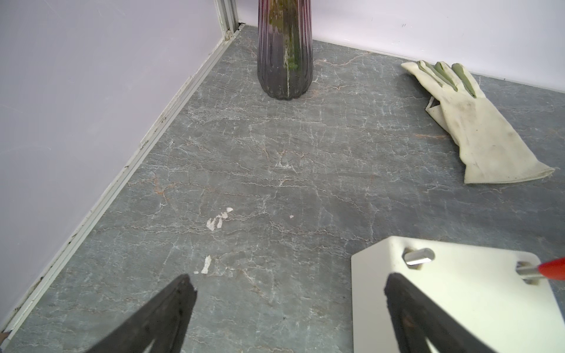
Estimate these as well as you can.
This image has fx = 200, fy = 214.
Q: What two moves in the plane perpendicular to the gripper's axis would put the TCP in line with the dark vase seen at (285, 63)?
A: right 0.001 metres, up 0.093 metres
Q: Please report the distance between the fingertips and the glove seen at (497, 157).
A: approx. 0.396 metres
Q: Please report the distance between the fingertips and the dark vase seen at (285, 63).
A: approx. 0.323 metres
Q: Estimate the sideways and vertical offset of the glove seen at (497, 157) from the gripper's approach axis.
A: right 0.327 metres, down 0.028 metres
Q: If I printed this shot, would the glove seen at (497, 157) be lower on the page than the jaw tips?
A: no
